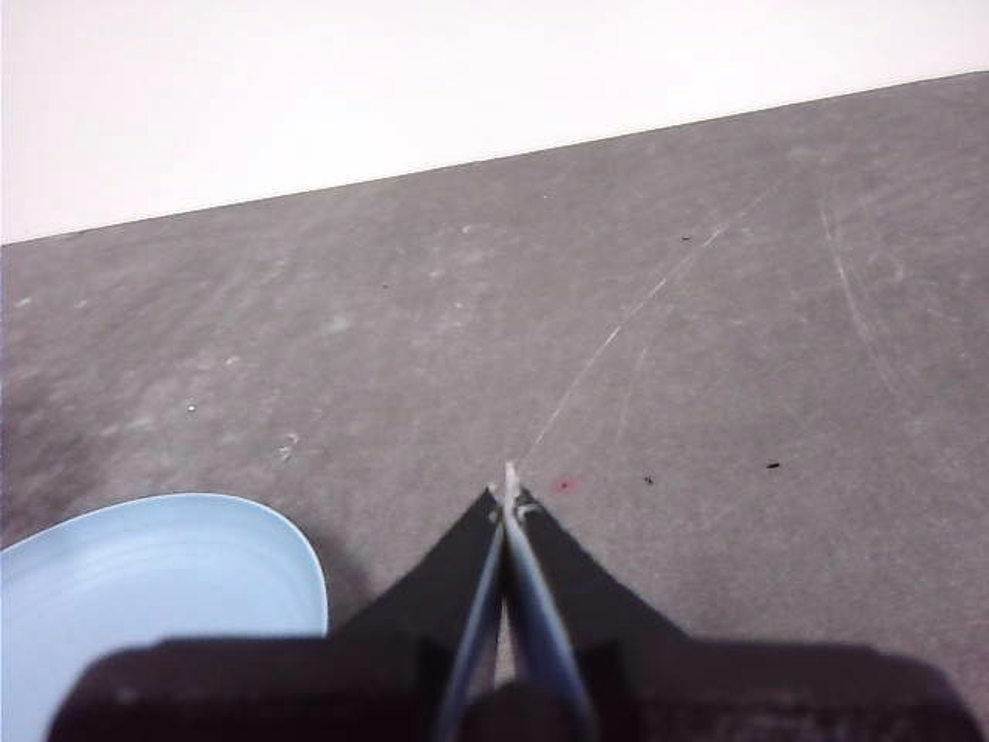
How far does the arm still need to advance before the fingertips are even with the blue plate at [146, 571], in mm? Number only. 141
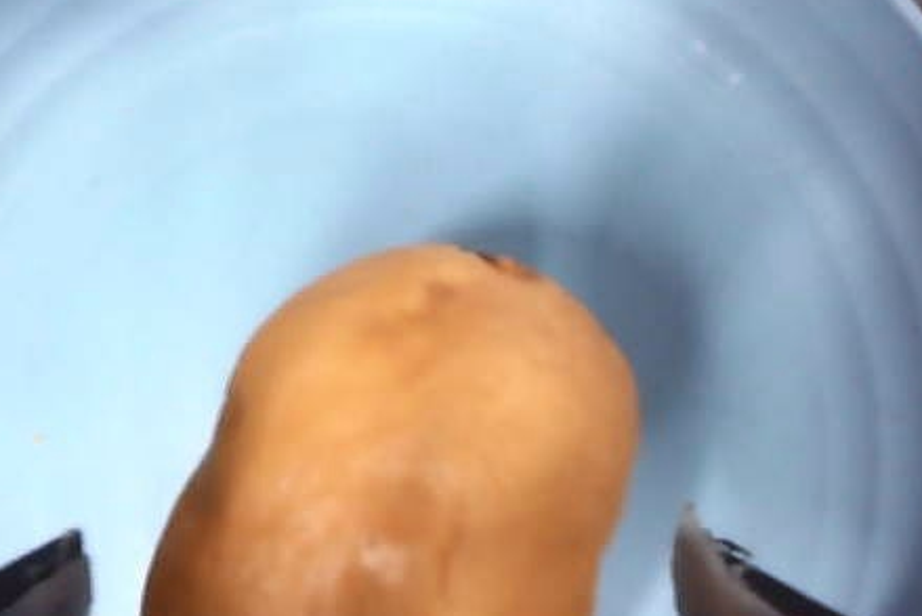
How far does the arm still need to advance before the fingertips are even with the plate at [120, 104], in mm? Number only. 43
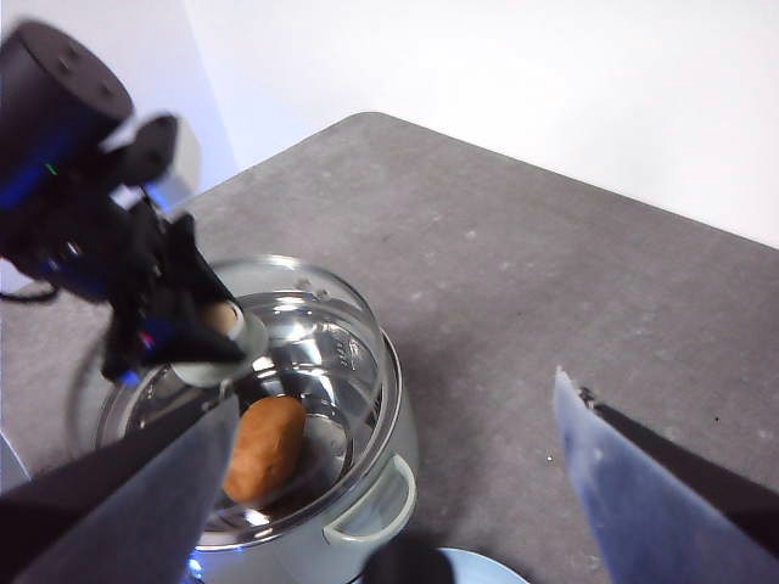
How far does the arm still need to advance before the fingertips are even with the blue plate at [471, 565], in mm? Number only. 209
